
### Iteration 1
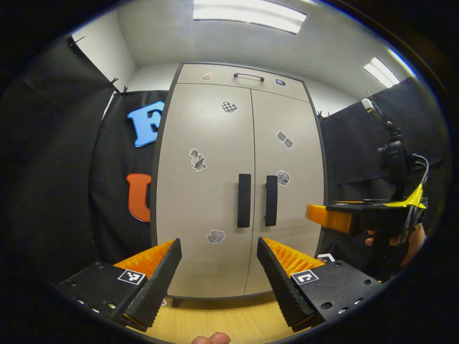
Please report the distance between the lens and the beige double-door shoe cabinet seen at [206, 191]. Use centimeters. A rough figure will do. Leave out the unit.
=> 35
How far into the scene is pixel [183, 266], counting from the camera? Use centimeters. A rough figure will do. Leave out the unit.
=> 30
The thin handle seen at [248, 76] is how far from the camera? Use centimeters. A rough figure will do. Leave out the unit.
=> 45

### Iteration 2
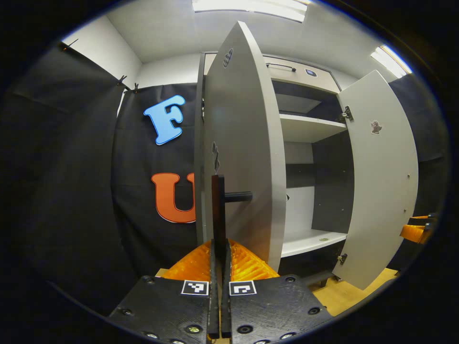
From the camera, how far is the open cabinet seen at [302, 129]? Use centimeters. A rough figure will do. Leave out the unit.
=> 45
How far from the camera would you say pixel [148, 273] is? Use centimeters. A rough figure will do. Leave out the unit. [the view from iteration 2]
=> 61
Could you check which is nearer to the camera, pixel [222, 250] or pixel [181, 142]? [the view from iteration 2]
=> pixel [222, 250]
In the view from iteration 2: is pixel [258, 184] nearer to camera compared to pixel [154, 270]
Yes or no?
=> yes
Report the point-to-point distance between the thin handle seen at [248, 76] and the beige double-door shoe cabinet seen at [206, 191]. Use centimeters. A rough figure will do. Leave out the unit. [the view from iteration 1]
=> 47
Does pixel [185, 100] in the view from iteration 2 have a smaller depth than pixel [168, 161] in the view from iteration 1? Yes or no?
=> no
